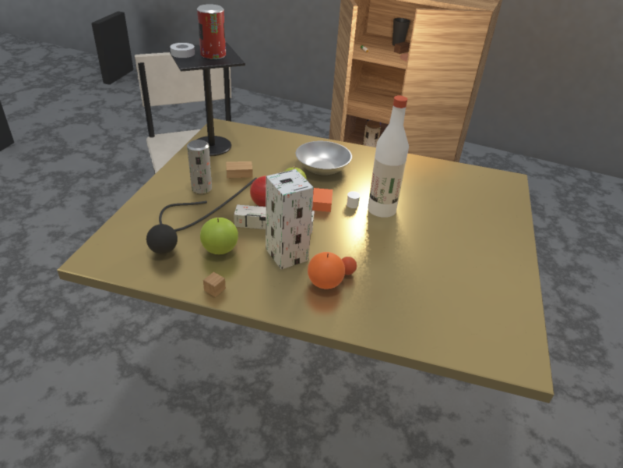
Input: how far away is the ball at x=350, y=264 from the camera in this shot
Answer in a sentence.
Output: Measured from the camera, the ball at x=350, y=264 is 1.09 m away.
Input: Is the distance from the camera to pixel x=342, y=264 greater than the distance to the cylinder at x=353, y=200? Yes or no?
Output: No
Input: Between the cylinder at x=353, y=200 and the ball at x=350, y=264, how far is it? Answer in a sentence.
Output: From the ball at x=350, y=264 to the cylinder at x=353, y=200 it is 0.26 m.
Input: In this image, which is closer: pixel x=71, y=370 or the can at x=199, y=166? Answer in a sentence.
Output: Between pixel x=71, y=370 and the can at x=199, y=166, the one more in the foreground is the can at x=199, y=166.
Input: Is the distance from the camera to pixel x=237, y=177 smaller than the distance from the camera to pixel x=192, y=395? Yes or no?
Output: Yes
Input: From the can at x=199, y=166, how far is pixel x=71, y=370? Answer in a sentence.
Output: A string stretched from the can at x=199, y=166 to pixel x=71, y=370 would measure 1.15 m.
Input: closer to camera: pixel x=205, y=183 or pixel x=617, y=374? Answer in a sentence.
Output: Looking at pixel x=205, y=183 and pixel x=617, y=374, what sits nearer the lens is pixel x=205, y=183.
